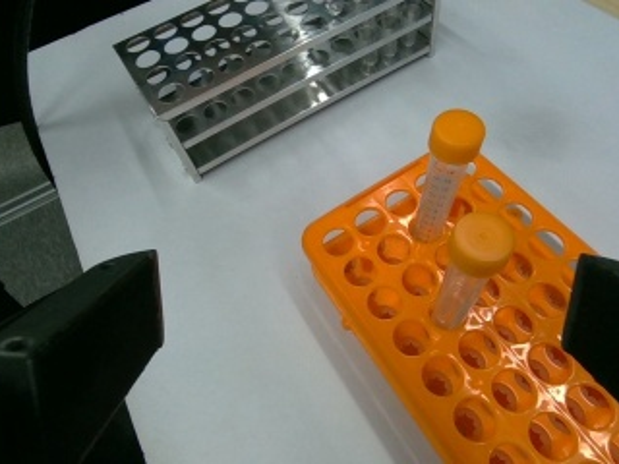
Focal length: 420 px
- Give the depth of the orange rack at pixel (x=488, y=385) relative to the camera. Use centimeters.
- Depth: 18.9 cm.
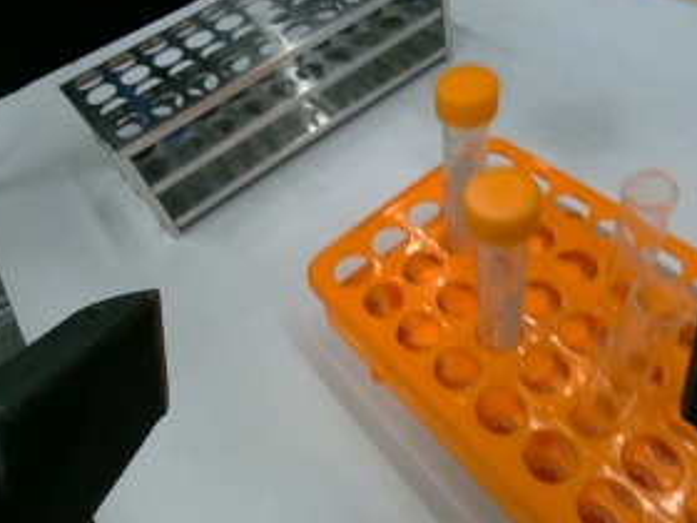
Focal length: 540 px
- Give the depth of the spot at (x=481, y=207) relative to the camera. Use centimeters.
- Depth: 14.2 cm.
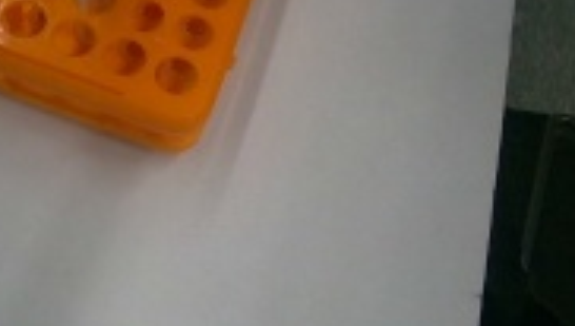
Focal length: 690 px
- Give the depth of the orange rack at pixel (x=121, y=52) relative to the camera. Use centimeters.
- Depth: 27.8 cm.
